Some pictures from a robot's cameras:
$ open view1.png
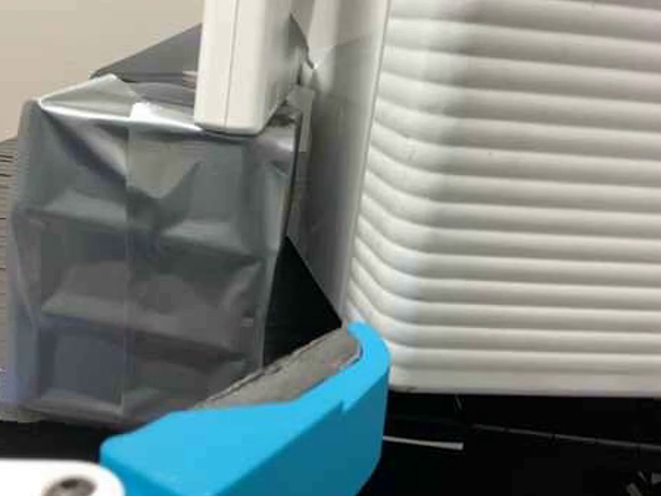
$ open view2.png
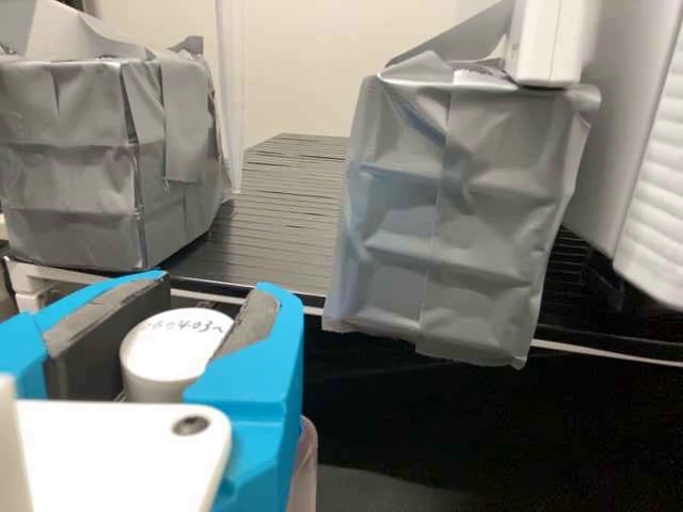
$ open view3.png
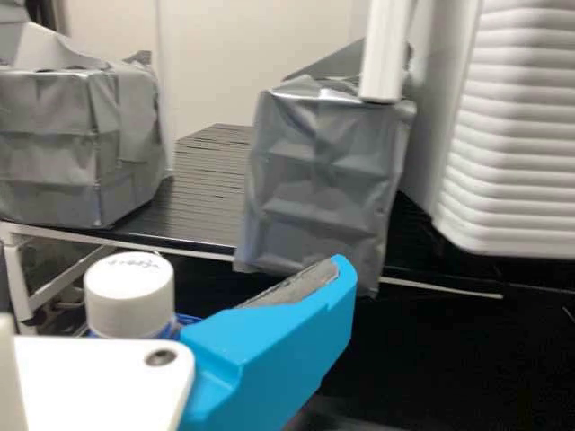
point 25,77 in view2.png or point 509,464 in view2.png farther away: point 509,464 in view2.png
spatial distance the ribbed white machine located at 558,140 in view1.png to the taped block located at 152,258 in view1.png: 4.9 inches
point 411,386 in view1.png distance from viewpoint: 7.8 inches
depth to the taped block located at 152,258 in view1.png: 8.0 inches
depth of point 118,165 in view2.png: 9.6 inches
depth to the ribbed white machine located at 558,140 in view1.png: 7.1 inches
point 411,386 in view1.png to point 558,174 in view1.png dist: 2.9 inches
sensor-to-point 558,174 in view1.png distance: 7.2 inches
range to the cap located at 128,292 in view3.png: 7.1 inches
